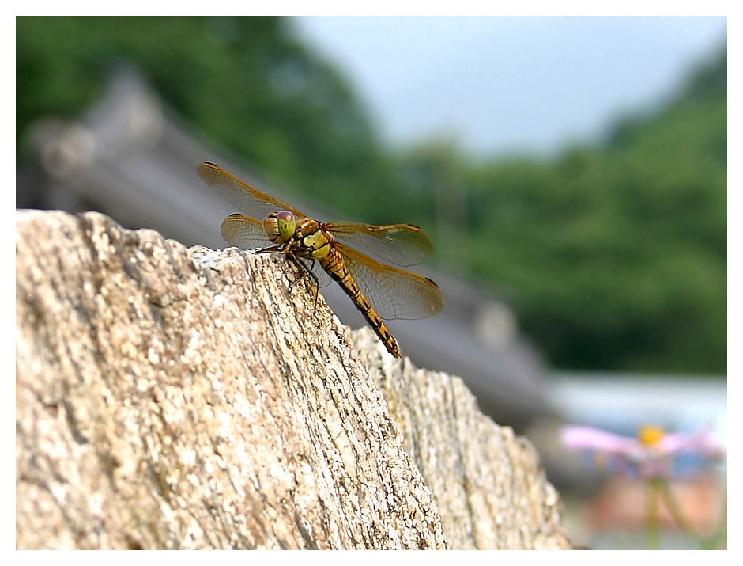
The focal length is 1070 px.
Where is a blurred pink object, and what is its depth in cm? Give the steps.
Pixel: (643, 446)
Edges: (562, 440), (725, 453)
Apparent size = √((725 − 562)² + (453 − 440)²) = 164 px
True size ≈ 6.5 cm
Depth = focal length × true size ÷ apparent size = 1070 × 6.5 ÷ 164 = 42.4 cm
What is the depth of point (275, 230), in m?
0.310
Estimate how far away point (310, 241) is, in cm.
30.8
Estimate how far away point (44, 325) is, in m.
0.251
